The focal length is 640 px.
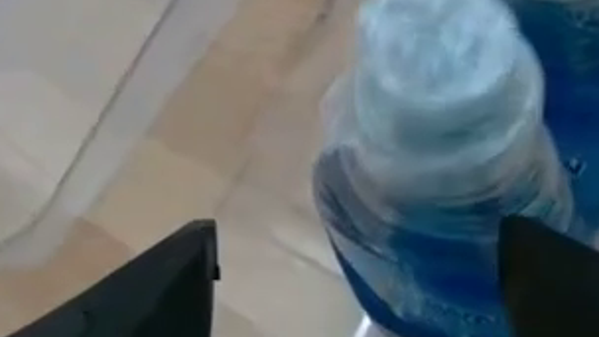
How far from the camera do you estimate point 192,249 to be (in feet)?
0.296

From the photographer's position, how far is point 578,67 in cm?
12.4

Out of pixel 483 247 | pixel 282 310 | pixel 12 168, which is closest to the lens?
pixel 483 247

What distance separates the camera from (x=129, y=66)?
1.040ft

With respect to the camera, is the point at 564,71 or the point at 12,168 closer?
the point at 564,71

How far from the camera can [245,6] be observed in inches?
12.44

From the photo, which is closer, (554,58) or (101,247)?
(554,58)

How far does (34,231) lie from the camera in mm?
290

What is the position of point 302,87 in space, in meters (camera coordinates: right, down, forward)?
(0.001, -0.037, 0.290)

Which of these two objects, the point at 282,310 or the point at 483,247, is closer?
the point at 483,247

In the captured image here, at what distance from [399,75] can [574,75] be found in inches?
1.90

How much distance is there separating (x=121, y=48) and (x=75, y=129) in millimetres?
48

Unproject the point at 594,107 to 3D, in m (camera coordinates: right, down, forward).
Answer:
(0.060, -0.013, 0.130)

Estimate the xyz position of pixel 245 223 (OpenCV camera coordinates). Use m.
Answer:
(-0.023, 0.023, 0.270)

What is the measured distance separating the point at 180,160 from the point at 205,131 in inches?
0.70

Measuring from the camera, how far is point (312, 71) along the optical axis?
29.1 cm

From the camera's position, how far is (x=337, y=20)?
0.984 feet

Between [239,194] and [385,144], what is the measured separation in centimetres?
17.6

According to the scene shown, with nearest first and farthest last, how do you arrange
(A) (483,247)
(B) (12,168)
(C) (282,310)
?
1. (A) (483,247)
2. (C) (282,310)
3. (B) (12,168)

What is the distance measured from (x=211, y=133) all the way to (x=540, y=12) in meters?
0.192

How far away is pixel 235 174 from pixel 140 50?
9.1 centimetres

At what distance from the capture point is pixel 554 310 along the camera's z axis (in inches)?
3.42

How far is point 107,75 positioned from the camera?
1.043 feet
